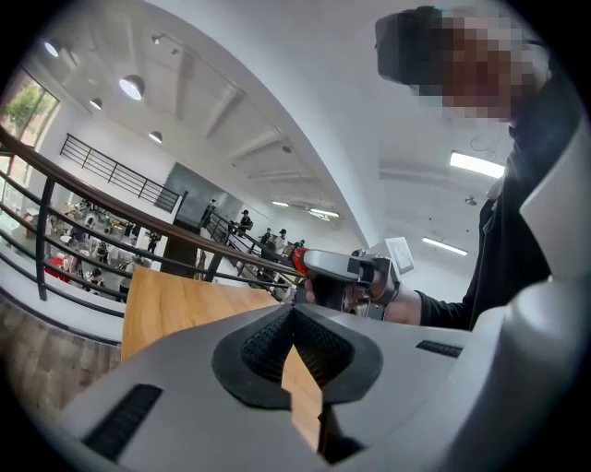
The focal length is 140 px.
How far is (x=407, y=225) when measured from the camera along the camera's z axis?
3481mm

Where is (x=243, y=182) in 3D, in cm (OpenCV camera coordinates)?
(-240.6, -262.1, 620.8)

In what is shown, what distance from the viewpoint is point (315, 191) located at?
16.322ft

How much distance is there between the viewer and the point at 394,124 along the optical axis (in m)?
1.529

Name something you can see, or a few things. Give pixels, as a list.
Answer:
- strawberry (299, 260)

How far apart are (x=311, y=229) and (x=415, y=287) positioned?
14.423 feet

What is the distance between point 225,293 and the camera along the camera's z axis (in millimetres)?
776

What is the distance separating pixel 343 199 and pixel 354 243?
3.619 meters

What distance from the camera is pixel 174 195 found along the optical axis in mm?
4504

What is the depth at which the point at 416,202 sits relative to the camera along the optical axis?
2608 millimetres

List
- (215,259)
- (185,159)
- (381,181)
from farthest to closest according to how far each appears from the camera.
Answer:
1. (185,159)
2. (381,181)
3. (215,259)

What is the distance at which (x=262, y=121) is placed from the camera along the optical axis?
286.0 centimetres

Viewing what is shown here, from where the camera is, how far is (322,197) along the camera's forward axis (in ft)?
16.870

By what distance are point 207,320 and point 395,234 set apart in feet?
17.908

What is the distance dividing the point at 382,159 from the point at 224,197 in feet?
20.532

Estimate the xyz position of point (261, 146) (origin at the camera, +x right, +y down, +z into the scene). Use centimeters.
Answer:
(-96.1, -275.2, 370.2)

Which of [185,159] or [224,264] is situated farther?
[185,159]

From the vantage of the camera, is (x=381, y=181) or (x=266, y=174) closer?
(x=381, y=181)
